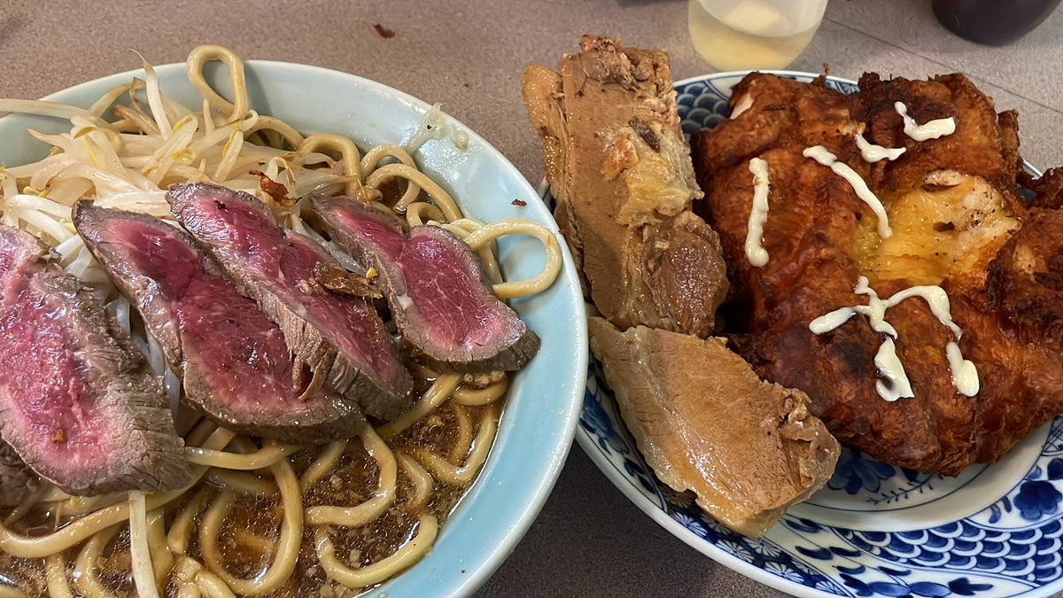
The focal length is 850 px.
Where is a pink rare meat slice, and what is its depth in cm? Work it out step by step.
Position in the image: (212, 330)
Opposite edges: (81, 202), (322, 440)
Span in the image = sqrt((322 - 81)^2 + (440 - 202)^2) = 339 px
Physical span ≈ 9.5 cm
Depth = focal length * physical span / span in the image = 850 * 9.5 / 339 = 23.8 cm
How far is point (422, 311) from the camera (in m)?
0.255
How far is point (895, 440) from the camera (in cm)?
27.9
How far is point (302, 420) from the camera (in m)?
0.231
